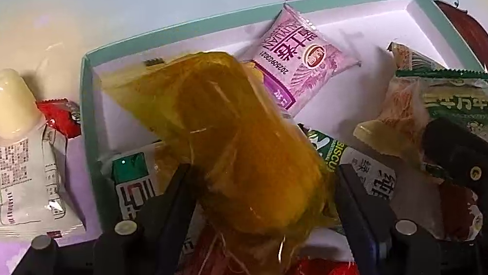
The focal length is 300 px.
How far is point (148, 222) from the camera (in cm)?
7.7
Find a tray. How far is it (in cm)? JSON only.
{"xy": [424, 2], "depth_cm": 24.9}
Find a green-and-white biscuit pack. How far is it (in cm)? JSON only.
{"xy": [130, 183], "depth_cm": 13.1}
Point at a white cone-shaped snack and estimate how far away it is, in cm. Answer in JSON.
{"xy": [12, 104], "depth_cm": 13.5}
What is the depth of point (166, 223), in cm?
7.7
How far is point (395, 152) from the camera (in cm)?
16.1
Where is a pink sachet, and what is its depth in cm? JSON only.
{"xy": [304, 64], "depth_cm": 16.9}
